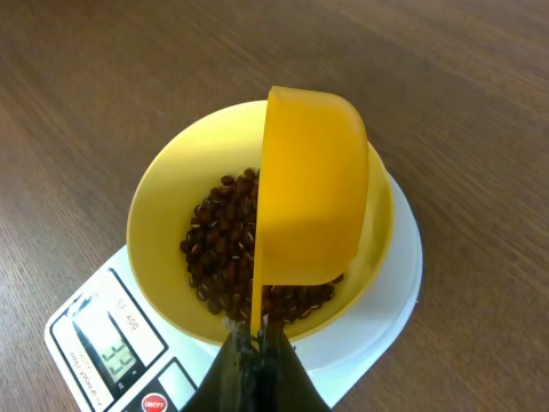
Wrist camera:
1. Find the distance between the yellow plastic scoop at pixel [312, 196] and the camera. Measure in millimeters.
114 mm.
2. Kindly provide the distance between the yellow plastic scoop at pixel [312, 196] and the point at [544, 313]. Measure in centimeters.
17.4 cm.
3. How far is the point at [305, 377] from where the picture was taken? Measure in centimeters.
6.6 cm.
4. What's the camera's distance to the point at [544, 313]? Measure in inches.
8.1 in.
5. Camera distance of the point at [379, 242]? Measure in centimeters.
15.8 cm.
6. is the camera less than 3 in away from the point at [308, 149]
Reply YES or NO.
NO.
